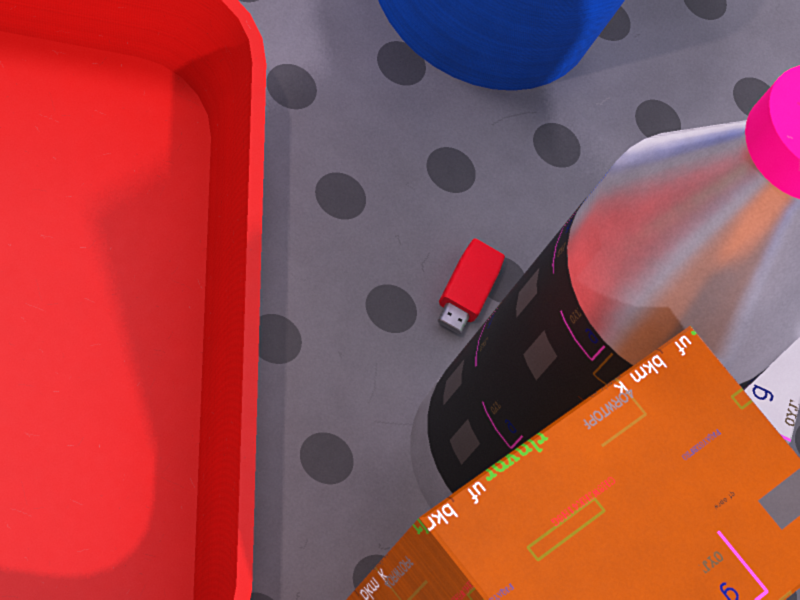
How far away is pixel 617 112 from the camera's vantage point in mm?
871

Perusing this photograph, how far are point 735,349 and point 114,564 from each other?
18.6 centimetres

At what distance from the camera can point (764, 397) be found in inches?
30.82

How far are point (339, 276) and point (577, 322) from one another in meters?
0.14

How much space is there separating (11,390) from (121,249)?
2.29 inches

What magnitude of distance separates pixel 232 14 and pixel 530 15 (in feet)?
0.32

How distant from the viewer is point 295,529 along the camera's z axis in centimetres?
76.3

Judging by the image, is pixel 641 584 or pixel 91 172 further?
pixel 91 172

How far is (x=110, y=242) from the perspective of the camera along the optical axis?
2.564 feet

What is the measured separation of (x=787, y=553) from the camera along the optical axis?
0.63m

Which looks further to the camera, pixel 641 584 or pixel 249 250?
pixel 249 250

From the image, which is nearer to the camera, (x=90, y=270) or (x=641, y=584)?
(x=641, y=584)

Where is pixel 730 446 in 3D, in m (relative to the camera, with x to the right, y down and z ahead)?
(0.078, 0.035, 0.637)

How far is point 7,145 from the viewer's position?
0.79 m

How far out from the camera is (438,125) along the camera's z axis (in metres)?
0.84

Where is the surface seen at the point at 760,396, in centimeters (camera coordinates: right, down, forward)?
(10.5, 2.8, 78.3)

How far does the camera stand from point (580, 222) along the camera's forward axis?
2.247ft

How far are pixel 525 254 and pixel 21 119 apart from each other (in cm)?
16.1

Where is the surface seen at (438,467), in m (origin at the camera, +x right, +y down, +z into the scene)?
(0.011, 0.048, 0.769)

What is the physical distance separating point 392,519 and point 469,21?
161 mm

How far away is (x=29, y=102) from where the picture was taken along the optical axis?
79.4 cm
